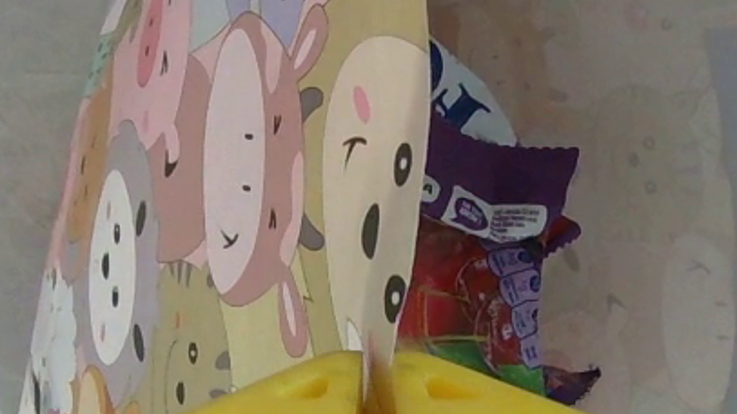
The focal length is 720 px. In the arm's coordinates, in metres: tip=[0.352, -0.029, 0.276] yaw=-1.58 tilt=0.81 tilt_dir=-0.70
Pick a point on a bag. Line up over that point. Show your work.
Bag: pixel (690, 31)
Spot straight below the gripper: (224, 336)
Gap right in the picture ~ 0.143 m
Gap up in the picture ~ 0.077 m
Picture right, in the arm's axes = (cos(yaw), sin(yaw)) = (cos(-1.58), sin(-1.58)) = (-0.009, -1.000)
Picture up, in the arm's axes = (-sin(yaw), cos(yaw)) = (1.000, -0.009)
Move = gap right * picture right + gap up * picture up = 0.143 * (-0.009, -1.000) + 0.077 * (1.000, -0.009) = (0.076, -0.144) m
Goal = tip + move = (0.352, -0.029) + (0.076, -0.144) = (0.428, -0.173) m
Distance to move = sqrt(0.076**2 + (-0.144)**2) = 0.163 m
Lined up before the move (within 0.02 m)? 0.163 >= 0.02, so no
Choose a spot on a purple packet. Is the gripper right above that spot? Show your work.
Purple packet: pixel (496, 191)
Spot straight below the gripper: (224, 336)
Gap right in the picture ~ 0.083 m
Gap up in the picture ~ 0.030 m
Picture right, in the arm's axes = (cos(yaw), sin(yaw)) = (cos(-1.58), sin(-1.58)) = (-0.009, -1.000)
Picture up, in the arm's axes = (-sin(yaw), cos(yaw)) = (1.000, -0.009)
Move = gap right * picture right + gap up * picture up = 0.083 * (-0.009, -1.000) + 0.030 * (1.000, -0.009) = (0.029, -0.083) m
Goal = tip + move = (0.352, -0.029) + (0.029, -0.083) = (0.381, -0.112) m
Distance to move = sqrt(0.029**2 + (-0.083)**2) = 0.088 m
Lined up (within 0.02 m)? 0.088 >= 0.02, so no
